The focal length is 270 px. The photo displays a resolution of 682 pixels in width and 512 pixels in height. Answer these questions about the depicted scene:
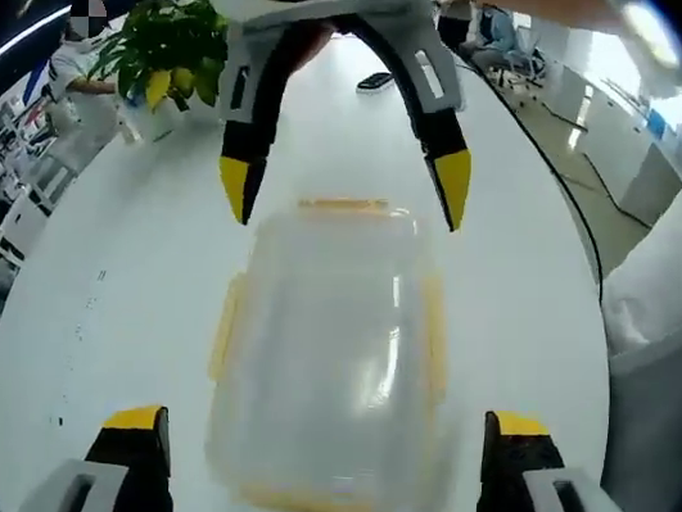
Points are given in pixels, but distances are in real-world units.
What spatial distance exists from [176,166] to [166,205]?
0.375ft

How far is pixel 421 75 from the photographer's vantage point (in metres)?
0.10

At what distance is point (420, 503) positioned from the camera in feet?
0.39

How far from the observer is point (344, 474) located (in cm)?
13.8

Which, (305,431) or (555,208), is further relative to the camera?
(555,208)

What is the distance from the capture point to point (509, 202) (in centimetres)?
26.9

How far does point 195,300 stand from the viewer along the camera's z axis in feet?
0.75

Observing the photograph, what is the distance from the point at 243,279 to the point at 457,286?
0.19 metres

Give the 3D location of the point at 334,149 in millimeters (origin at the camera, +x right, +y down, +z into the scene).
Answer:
(-8, -144, 347)

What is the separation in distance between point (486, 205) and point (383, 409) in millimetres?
232

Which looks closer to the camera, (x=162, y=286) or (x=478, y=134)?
(x=162, y=286)

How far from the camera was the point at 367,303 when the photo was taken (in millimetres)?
213

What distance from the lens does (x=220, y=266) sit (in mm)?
249

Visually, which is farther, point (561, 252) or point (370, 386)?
point (561, 252)

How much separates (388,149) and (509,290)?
0.23 metres

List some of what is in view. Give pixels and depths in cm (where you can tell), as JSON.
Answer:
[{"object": "white table", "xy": [114, 316], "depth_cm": 22.8}, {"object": "potted plant", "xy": [172, 59]}, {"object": "clear plastic food container", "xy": [325, 361]}, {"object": "black cable", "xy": [547, 161]}]

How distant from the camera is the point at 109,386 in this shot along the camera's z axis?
0.584ft

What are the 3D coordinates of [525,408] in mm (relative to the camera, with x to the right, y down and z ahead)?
(143, 110, 146)
